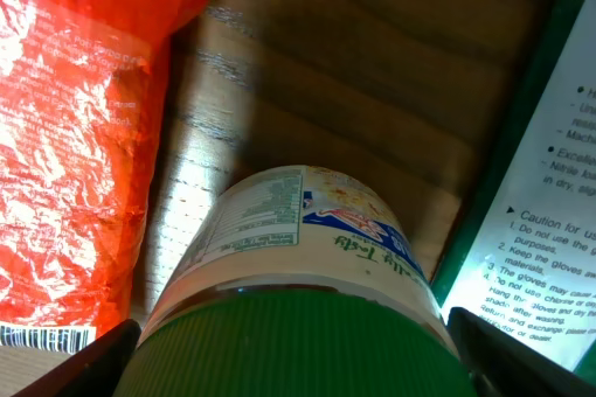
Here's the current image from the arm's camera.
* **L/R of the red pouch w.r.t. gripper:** Left
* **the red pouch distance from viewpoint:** 3 inches
